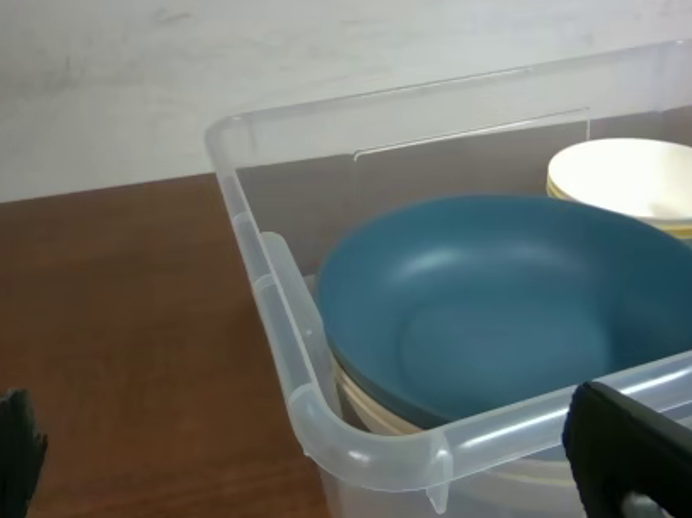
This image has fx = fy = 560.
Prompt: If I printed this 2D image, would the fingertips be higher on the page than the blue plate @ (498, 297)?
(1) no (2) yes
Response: (1) no

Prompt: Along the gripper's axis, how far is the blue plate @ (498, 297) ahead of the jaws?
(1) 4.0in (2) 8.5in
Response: (2) 8.5in

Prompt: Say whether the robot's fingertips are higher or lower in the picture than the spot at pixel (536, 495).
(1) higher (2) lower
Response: (1) higher

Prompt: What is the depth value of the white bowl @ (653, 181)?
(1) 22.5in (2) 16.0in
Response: (2) 16.0in

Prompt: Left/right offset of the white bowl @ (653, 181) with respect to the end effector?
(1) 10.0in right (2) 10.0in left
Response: (1) 10.0in right

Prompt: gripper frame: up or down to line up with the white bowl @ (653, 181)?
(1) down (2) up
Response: (1) down

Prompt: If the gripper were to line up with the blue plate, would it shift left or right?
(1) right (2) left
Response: (1) right

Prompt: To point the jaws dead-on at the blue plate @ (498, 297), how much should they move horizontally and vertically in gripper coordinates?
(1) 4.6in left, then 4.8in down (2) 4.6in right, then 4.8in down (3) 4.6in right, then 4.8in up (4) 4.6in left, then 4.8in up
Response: (2) 4.6in right, then 4.8in down

